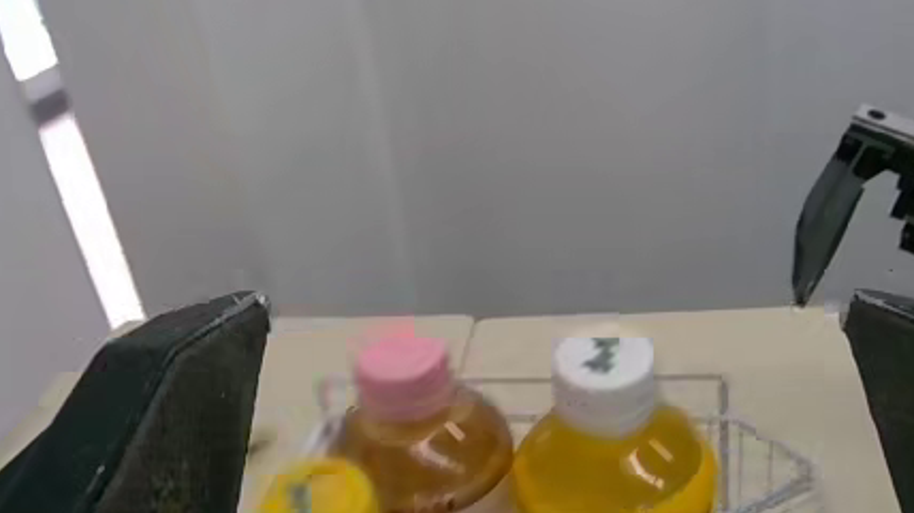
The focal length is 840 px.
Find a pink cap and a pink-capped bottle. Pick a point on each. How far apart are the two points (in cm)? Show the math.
Pink cap: at (404, 375), depth: about 25.1 cm
Pink-capped bottle: at (432, 443), depth: about 26.4 cm
Offset across the image: about 2.5 cm
Depth offset = 26.4 - 25.1 = 1.3 cm
Distance = sqrt(offset across the image^2 + depth offset^2) = sqrt(2.5^2 + 1.3^2) = 2.8 cm
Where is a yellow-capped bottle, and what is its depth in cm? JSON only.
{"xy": [618, 469], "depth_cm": 23.8}
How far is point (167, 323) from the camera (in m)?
0.085
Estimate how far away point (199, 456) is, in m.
0.077
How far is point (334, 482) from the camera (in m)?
0.216
